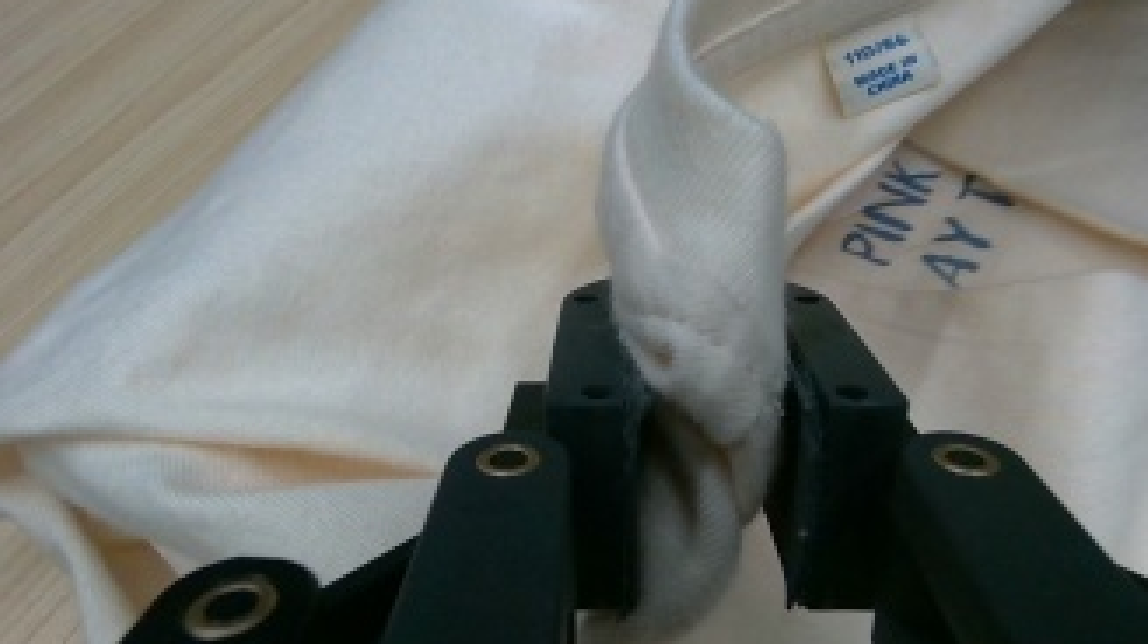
The span of the white label at pixel (880, 57) from edge to edge is 1.0 centimeters.
